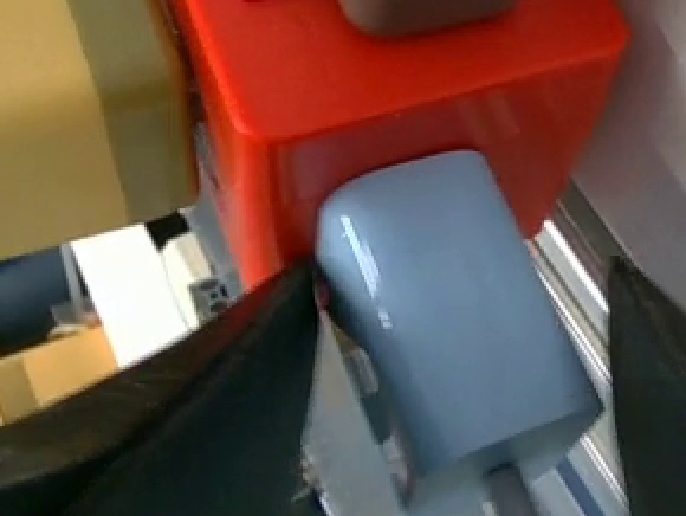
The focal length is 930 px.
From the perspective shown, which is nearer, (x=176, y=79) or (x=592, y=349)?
(x=176, y=79)

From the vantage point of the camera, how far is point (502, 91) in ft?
0.410

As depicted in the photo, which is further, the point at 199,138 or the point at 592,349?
the point at 592,349

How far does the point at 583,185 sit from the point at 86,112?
89 millimetres

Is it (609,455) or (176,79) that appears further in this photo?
(609,455)

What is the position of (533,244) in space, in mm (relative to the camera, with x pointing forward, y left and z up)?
(202, -42, 3)

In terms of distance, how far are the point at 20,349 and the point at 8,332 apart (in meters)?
0.061

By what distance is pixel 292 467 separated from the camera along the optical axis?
13.2 cm

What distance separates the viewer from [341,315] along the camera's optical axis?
133mm

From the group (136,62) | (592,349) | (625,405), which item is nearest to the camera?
(625,405)

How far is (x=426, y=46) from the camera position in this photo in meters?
0.125

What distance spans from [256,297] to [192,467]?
0.041m

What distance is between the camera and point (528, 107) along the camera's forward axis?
13.1cm

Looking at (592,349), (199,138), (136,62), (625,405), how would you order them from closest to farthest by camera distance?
(625,405), (136,62), (199,138), (592,349)

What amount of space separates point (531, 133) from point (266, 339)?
51 mm

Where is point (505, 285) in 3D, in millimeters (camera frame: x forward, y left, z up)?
(126, -22, -4)

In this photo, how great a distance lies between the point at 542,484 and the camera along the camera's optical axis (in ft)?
0.796

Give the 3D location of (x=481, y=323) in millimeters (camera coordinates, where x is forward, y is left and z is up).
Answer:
(124, -18, -9)

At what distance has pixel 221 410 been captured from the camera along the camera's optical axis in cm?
9.9

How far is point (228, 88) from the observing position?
0.122 metres

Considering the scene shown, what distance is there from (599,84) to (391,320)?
0.047 meters

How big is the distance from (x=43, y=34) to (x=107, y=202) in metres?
0.028

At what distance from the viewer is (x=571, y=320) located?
19.7cm
